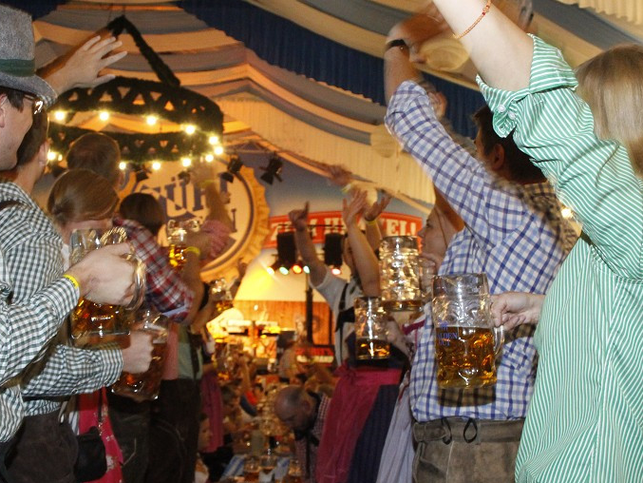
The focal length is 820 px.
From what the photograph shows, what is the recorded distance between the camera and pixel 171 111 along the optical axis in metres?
4.84

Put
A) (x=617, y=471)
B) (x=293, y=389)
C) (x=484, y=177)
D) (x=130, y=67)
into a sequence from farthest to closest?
1. (x=130, y=67)
2. (x=293, y=389)
3. (x=484, y=177)
4. (x=617, y=471)

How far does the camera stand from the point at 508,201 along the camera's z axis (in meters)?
1.70

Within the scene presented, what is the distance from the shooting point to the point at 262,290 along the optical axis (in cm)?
1372

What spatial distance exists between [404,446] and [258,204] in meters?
10.7

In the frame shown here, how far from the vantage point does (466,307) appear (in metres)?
1.40

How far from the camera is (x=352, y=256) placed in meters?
3.77

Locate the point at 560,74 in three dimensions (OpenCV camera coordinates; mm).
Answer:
(282, -197, 969)

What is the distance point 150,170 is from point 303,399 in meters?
7.48

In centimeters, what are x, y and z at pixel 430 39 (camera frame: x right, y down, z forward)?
(24, -44, 178)

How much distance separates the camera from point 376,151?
317 inches

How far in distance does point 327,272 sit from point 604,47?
6.43 ft

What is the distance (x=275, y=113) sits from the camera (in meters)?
9.47

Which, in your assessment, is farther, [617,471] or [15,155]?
[15,155]

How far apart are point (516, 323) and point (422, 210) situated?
11.3 meters

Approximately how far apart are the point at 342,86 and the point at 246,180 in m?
7.50

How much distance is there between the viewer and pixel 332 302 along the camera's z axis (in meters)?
4.22

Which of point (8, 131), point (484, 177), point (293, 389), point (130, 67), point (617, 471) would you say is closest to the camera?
point (617, 471)

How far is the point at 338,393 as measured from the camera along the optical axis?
398 cm

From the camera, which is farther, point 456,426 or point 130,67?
point 130,67

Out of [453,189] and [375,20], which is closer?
[453,189]

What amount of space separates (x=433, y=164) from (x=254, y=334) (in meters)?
11.6

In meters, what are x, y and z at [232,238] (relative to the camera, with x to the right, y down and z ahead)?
(-1.43, -0.05, 13.06)
